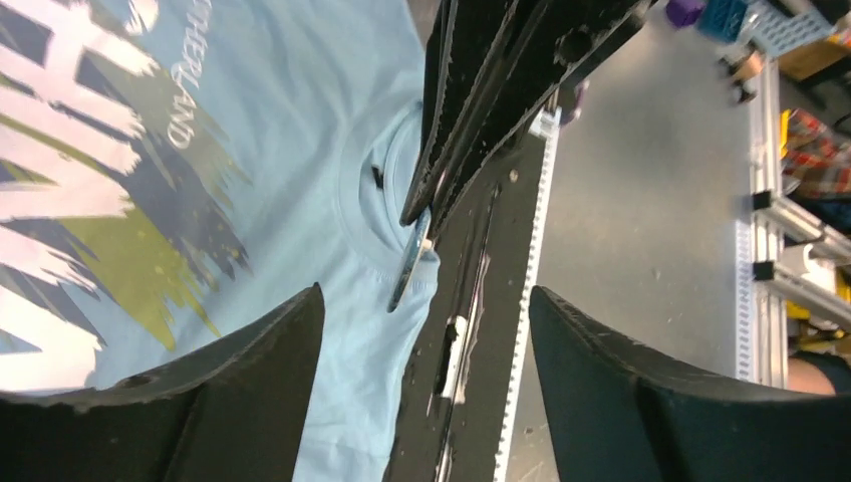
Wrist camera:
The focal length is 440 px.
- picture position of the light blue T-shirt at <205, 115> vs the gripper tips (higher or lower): higher
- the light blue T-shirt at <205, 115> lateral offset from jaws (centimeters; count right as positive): -16.8
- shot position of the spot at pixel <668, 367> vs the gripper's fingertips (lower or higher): lower
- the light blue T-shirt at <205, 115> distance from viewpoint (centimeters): 32.5
